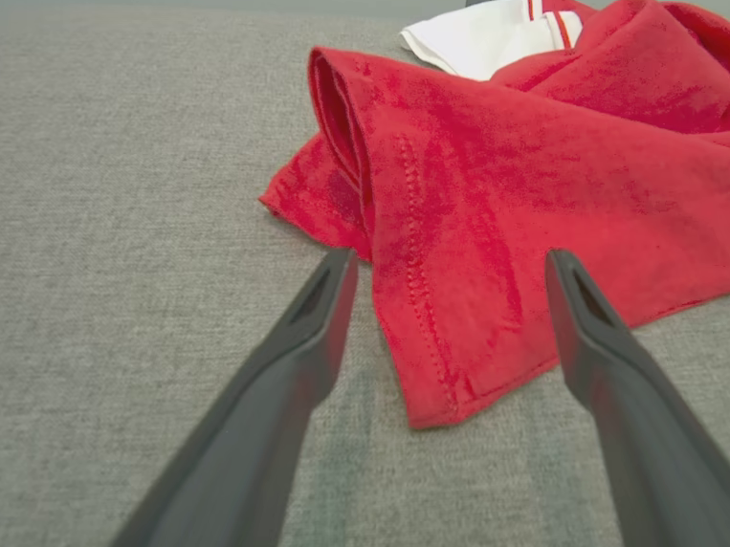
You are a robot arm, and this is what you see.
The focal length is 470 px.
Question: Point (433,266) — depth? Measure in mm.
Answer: roughly 141 millimeters

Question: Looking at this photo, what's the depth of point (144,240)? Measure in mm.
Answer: roughly 166 millimeters

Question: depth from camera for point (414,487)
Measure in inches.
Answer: roughly 4.7 inches

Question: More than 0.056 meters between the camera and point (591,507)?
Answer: yes

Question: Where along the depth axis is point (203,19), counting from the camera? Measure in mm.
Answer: roughly 295 millimeters

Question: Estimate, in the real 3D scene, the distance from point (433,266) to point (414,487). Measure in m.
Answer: roughly 0.060 meters

